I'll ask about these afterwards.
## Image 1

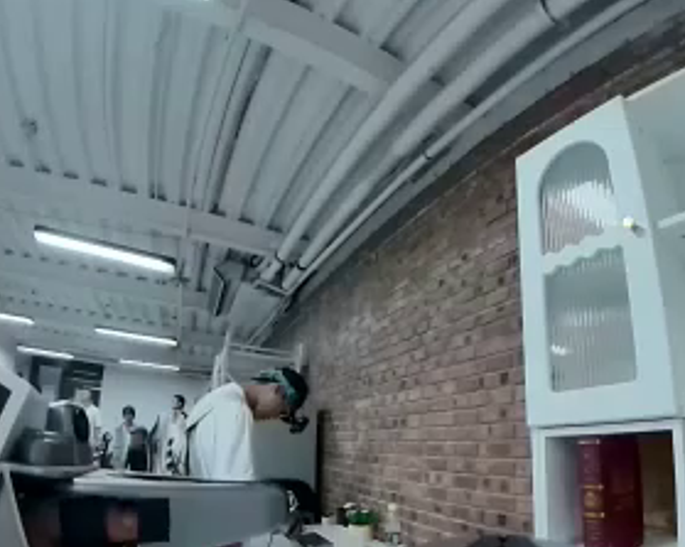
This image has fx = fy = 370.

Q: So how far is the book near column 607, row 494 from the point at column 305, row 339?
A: 10.1 ft
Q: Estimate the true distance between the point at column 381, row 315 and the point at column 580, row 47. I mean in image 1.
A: 5.2 ft
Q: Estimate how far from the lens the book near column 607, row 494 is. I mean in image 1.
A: 1.4 ft
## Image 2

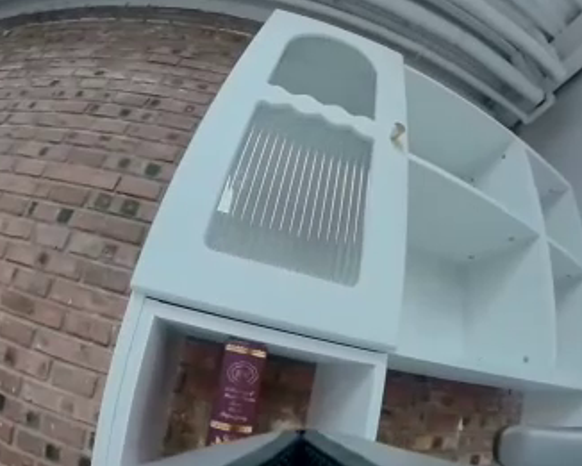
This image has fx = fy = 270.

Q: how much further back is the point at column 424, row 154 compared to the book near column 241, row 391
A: 1.8 ft
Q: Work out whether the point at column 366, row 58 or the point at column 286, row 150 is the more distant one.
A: the point at column 366, row 58
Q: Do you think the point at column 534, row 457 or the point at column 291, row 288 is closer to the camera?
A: the point at column 534, row 457
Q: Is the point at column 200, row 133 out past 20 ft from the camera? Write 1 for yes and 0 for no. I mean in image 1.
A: 0
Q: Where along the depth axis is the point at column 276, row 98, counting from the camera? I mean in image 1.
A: 7.2 ft
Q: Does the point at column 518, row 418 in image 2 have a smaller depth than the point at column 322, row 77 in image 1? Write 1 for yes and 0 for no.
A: 1
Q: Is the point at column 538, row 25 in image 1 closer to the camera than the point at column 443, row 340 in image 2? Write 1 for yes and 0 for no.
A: 0
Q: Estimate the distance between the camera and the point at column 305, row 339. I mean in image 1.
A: 11.1 ft
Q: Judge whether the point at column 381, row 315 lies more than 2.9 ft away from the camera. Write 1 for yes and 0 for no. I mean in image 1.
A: 1
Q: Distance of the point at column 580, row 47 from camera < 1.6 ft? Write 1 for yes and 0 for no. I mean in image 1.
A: 0
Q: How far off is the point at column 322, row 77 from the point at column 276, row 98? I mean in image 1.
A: 1.1 ft
